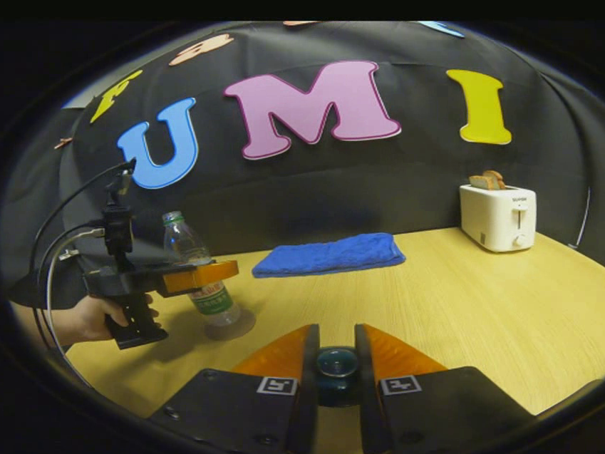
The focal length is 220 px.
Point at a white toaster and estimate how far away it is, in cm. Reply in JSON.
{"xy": [497, 209], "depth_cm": 33.0}
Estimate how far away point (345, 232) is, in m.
0.575
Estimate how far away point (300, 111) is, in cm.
35.2
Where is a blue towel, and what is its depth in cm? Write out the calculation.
Location: (367, 251)
Endpoints: (255, 266), (397, 247)
Size in the image = √((397 − 255)² + (266 − 247)²) = 143 px
True size ≈ 33.9 cm
Depth = focal length × true size ÷ size in the image = 220 × 33.9 ÷ 143 = 52.2 cm
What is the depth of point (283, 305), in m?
0.372
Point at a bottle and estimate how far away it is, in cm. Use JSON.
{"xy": [183, 245], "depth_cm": 22.9}
